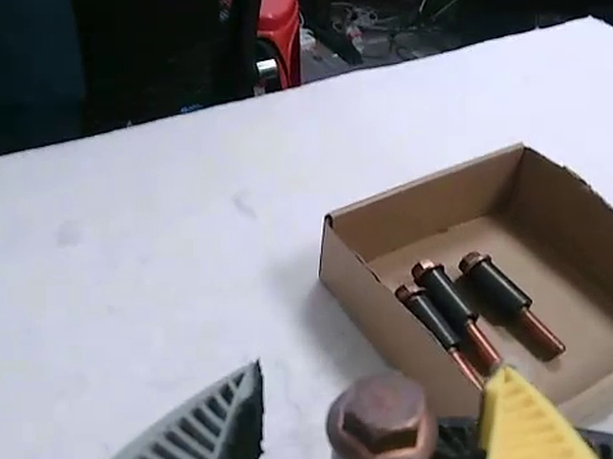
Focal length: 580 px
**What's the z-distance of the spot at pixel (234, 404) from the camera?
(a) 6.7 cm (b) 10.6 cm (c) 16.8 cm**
b

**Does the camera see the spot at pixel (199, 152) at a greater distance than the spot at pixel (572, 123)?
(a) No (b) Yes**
a

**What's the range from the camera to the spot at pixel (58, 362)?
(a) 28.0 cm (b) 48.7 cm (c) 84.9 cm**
a

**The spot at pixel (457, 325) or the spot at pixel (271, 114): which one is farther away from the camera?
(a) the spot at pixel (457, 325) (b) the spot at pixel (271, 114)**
b

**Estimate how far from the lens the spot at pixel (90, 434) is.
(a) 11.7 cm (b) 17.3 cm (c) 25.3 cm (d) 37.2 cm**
c

